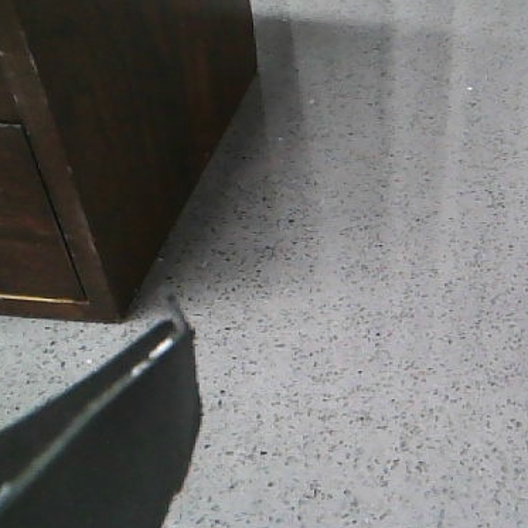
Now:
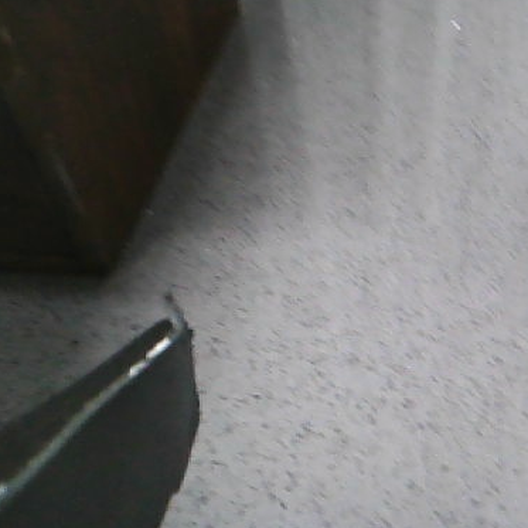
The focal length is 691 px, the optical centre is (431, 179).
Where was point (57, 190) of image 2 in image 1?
[70, 231]
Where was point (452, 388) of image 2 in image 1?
[468, 451]
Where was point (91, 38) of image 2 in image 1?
[116, 81]
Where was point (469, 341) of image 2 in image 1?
[486, 402]
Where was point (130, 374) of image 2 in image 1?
on the gripper
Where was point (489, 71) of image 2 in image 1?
[503, 132]
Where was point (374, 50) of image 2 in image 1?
[389, 109]
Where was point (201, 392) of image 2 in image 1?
[204, 449]
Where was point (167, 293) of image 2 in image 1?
hidden
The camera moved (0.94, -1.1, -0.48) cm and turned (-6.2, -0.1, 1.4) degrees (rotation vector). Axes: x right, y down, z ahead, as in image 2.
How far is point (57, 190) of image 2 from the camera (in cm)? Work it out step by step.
Same point in image 1: (70, 231)
Lens distortion: small
With the camera's turn undone = (70, 231) rotated by (6.2, 0.1, -1.4) degrees = (73, 165)
Shift in y = 165 − 190 = -25 px
Pixels from centre = 165 − 179 = -14 px
Depth = (focal length × move down − pixels from centre × move ahead) / shift = (691 × (-1.1) − (-14) × (-0.48)) / (-25) = (-760.1 − 6.72) / (-25) = -766.82 / (-25) = 30.7 cm
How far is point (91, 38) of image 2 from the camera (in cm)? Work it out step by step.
Same point in image 1: (116, 81)
Lens distortion: small
With the camera's turn undone = (116, 81) rotated by (6.2, 0.1, -1.4) degrees = (108, 11)
Shift in y = 11 − 38 = -27 px
Pixels from centre = 11 − 179 = -168 px
Depth = (focal length × move down − pixels from centre × move ahead) / shift = (691 × (-1.1) − (-168) × (-0.48)) / (-27) = (-760.1 − 80.64) / (-27) = -840.74 / (-27) = 31.1 cm
